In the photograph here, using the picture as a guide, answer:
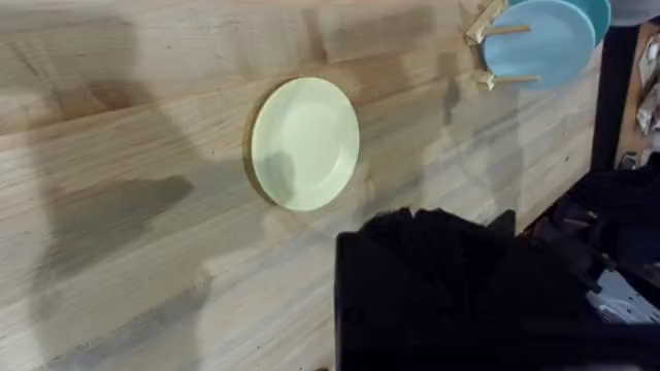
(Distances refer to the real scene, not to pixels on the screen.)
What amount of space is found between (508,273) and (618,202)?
5.316 ft

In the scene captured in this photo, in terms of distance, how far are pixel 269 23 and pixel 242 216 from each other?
153 mm

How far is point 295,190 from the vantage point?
332mm

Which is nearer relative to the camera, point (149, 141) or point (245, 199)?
point (149, 141)

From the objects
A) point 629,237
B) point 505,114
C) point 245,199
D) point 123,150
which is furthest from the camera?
point 629,237

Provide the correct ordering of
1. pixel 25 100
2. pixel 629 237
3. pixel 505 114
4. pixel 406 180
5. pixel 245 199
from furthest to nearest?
pixel 629 237 > pixel 505 114 > pixel 406 180 > pixel 245 199 > pixel 25 100

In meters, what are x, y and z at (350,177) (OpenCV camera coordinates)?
(0.023, -0.011, 0.375)

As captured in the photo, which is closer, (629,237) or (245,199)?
(245,199)

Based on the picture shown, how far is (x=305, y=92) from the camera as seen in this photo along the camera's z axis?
314mm

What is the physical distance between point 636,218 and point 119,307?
1716mm

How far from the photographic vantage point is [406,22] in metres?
0.387

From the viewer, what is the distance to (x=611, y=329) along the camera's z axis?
10.7 cm

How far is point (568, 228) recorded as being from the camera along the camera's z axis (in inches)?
57.46

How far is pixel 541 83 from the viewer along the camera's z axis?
1.529 ft

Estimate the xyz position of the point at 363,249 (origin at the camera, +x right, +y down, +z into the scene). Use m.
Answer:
(0.015, 0.025, 0.156)

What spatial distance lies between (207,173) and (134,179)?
5.0 centimetres

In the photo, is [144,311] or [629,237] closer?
[144,311]

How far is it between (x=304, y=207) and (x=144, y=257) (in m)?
0.136

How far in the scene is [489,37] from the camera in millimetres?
457

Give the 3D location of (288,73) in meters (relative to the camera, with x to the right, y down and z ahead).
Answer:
(-0.032, -0.094, 0.307)

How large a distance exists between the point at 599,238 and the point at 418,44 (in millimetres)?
1434

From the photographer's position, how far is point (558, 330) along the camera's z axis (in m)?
0.108

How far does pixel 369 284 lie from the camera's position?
5.47 inches
